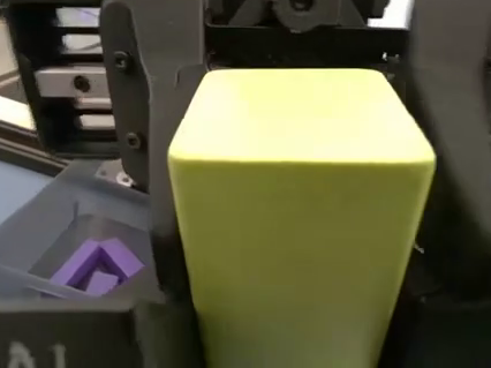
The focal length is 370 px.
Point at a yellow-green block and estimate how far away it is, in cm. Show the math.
Pixel: (302, 154)
Edge pixels: (179, 218), (418, 218)
Span in pixels = 418 − 179 = 239 px
Real span ≈ 3.4 cm
Distance from the camera = focal length × real span / span in pixels = 370 × 3.4 / 239 = 5.3 cm
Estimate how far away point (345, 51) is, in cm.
11.6
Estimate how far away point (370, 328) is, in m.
0.06
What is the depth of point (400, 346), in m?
0.06
